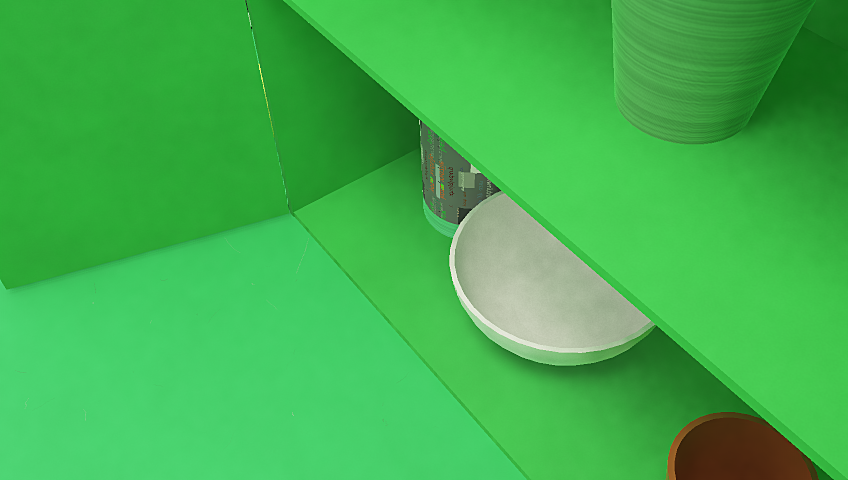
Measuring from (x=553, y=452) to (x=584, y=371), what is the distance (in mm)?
58

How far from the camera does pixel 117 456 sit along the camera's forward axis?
0.50m

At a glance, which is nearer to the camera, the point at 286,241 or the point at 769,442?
the point at 769,442

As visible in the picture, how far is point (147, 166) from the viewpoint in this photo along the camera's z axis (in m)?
0.55

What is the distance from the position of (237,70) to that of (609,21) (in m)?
0.23

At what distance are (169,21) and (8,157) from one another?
128 mm

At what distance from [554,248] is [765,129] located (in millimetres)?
223

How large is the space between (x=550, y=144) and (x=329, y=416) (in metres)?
0.23

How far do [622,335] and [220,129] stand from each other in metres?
0.28

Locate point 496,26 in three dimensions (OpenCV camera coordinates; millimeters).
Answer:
(35, -103, 420)

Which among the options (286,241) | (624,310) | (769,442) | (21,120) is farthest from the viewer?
(286,241)

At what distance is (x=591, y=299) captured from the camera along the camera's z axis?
0.55 meters

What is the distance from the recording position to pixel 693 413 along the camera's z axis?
49.9 cm

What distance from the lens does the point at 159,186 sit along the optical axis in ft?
1.85

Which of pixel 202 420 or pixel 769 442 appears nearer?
pixel 769 442

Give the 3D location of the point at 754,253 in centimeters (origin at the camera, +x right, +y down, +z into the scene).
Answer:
(12.1, 0.5, 31.9)

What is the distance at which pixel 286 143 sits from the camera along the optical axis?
0.57 m

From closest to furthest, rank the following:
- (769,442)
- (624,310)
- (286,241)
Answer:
(769,442) < (624,310) < (286,241)

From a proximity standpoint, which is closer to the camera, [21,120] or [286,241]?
[21,120]

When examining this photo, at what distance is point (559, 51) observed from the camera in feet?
1.33

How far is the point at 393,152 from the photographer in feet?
2.11

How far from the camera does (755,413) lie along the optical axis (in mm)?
498

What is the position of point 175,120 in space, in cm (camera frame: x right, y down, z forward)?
(-15.2, -7.3, 53.1)
